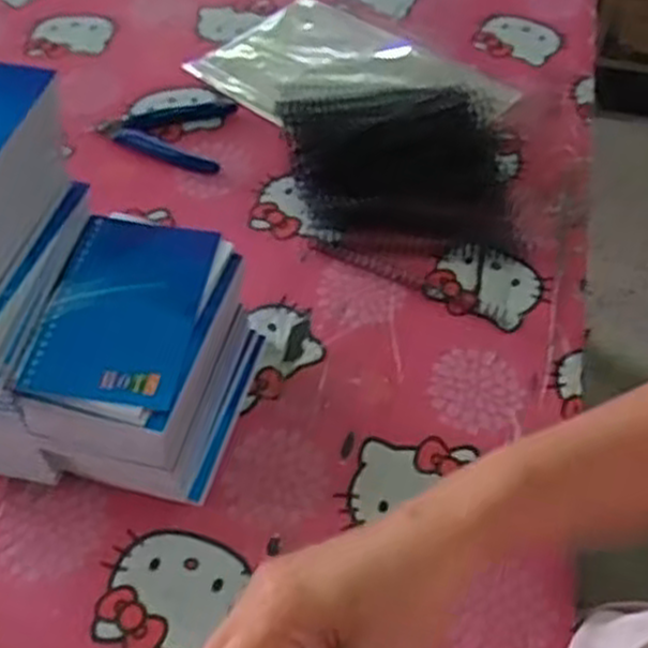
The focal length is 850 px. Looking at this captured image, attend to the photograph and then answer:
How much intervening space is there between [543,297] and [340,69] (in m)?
0.302

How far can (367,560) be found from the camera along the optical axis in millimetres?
309

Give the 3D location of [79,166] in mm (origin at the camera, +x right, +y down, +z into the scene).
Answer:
(-198, -128, 700)

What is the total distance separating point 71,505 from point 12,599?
2.40 inches

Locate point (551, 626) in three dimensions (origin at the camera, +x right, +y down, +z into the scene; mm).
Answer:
(124, 165, 454)

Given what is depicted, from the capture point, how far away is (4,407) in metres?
0.466

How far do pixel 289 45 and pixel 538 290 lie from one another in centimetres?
35.6

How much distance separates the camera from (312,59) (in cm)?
78.6

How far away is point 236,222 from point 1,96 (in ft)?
0.807

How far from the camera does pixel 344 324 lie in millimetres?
590

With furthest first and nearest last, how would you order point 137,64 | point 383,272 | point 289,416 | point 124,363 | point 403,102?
point 137,64 → point 403,102 → point 383,272 → point 289,416 → point 124,363

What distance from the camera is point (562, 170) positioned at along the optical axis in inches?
27.11

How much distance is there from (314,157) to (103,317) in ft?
0.796

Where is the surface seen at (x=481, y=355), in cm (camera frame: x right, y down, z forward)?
(10.7, 2.1, 57.4)

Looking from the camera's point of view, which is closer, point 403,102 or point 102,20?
point 403,102

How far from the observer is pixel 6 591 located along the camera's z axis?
0.469m

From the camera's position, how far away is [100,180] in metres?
0.684

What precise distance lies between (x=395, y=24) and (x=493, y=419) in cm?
45.2

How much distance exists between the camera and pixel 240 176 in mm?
692

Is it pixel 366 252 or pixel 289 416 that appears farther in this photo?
pixel 366 252

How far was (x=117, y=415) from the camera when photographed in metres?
0.440

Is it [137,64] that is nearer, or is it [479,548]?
[479,548]

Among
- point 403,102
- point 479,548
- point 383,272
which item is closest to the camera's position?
point 479,548
